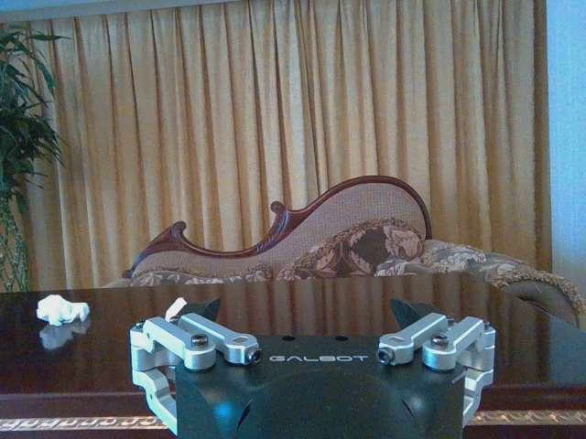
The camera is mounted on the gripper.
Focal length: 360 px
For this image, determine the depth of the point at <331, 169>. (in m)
2.475 m.

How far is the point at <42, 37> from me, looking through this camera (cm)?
199.7 cm.

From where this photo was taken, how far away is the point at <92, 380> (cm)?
39.2 cm.

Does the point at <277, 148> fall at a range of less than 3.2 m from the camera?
Yes.

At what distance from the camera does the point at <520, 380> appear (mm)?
344 mm.

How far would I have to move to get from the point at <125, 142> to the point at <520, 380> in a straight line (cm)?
269.2 cm.

